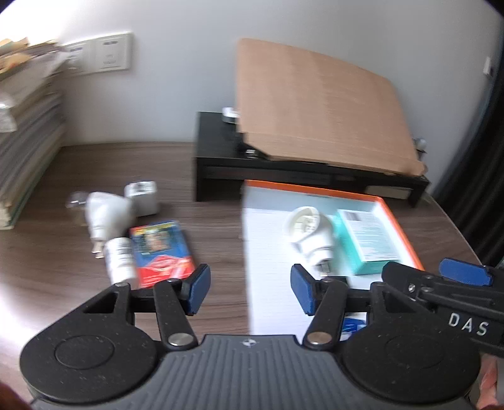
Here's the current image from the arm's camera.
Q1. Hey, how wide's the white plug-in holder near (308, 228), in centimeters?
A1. around 5.2cm

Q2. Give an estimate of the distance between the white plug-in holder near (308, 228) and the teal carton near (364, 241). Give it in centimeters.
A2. around 9.0cm

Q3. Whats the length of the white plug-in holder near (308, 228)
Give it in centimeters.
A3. around 7.5cm

